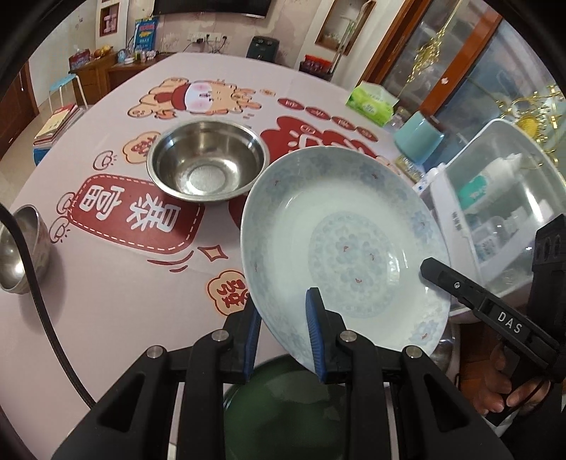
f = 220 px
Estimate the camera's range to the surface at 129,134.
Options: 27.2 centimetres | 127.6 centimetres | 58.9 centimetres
27.2 centimetres
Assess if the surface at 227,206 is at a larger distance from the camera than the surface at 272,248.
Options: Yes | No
Yes
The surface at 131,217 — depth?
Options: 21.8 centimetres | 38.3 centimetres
21.8 centimetres
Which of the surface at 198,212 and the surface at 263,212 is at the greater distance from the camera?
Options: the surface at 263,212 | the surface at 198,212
the surface at 198,212
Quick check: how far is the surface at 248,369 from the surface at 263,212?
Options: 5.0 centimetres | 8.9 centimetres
8.9 centimetres
